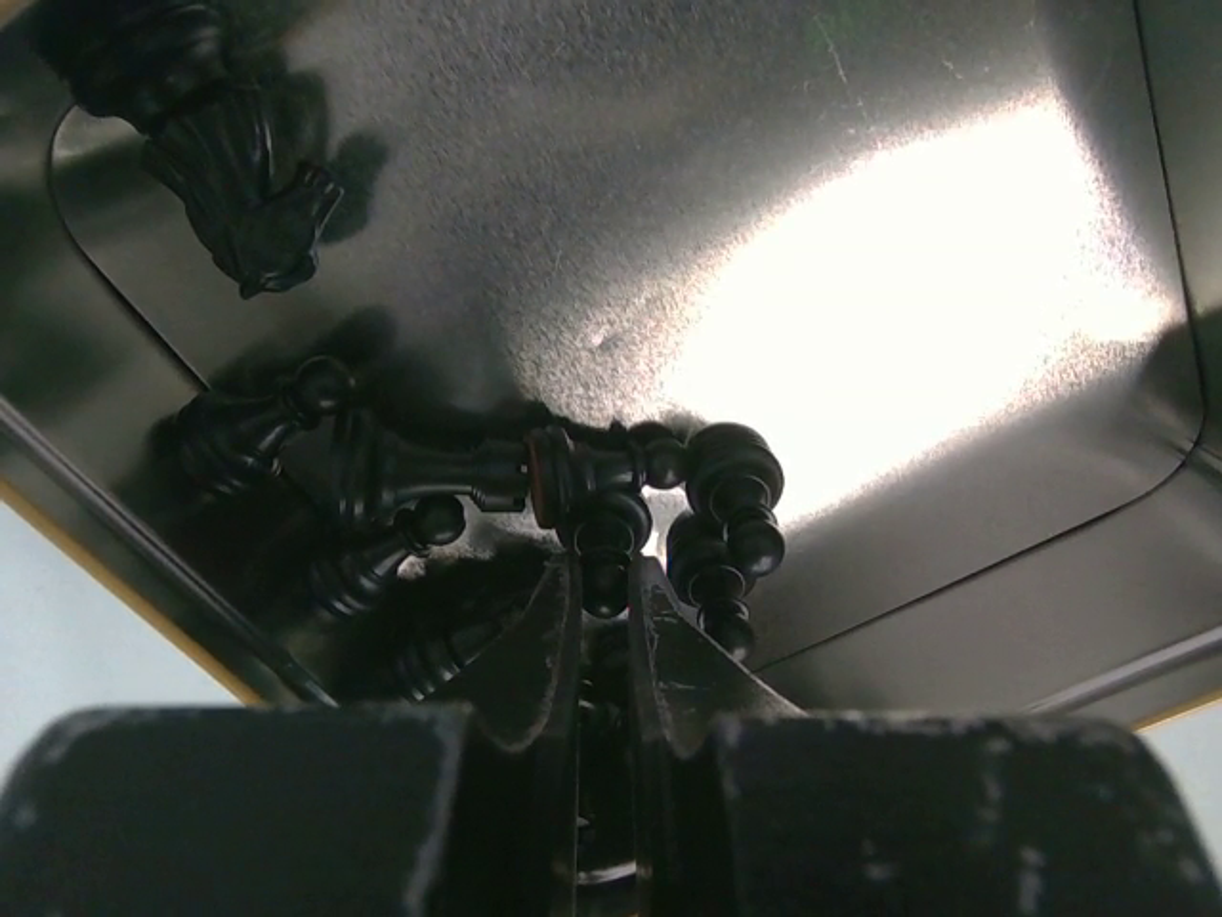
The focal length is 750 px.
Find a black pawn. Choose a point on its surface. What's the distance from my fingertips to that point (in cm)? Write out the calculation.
Where the fingertips would meet: at (608, 552), depth ≈ 14.9 cm
Black pawn: at (231, 438), depth ≈ 13.4 cm
Ahead = object depth − fingertip depth = 13.4 − 14.9 = -1.5 cm
Right of the fingertips ≈ -6.8 cm
Down from the fingertips ≈ -2.2 cm
Total distance = √(ahead² + right² + down²) = √((-1.5)² + (-6.8)² + (-2.2)²) = 7.3 cm
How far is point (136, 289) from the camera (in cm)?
13.7
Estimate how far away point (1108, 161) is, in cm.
13.6
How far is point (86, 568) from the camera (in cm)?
10.6
